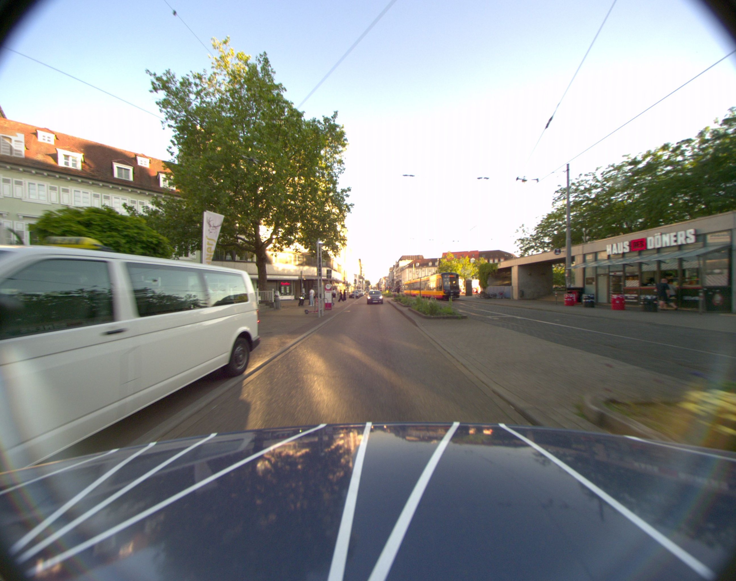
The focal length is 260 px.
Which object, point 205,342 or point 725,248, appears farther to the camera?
point 725,248

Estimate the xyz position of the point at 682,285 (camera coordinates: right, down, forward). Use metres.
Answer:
(17.08, -0.43, 14.12)

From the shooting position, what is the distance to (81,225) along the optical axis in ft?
24.0

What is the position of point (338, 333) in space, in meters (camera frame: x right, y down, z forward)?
(-1.19, 1.53, 9.92)

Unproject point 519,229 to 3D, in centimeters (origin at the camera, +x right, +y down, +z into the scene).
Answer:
(2094, -889, 3605)

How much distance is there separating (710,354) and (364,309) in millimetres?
17764

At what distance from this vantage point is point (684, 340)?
7250 mm

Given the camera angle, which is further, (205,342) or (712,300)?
(712,300)

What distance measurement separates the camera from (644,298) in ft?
43.6

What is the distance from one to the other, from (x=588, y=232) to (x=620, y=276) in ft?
38.1

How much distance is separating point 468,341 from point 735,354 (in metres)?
5.45

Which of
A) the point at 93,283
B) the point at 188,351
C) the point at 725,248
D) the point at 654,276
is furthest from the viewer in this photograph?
the point at 654,276

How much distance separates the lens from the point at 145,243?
812 cm

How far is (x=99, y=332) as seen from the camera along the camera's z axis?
7.61ft

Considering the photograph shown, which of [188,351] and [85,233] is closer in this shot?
[188,351]

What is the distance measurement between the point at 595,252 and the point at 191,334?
81.8ft

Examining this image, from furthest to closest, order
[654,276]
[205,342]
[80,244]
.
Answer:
1. [654,276]
2. [80,244]
3. [205,342]

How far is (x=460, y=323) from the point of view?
36.0 feet

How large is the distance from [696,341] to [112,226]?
55.6 feet

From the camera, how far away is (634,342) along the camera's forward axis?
6.93 meters

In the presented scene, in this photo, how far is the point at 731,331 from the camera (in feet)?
27.0

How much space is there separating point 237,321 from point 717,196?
29.2 m

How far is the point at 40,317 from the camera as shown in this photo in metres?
2.18
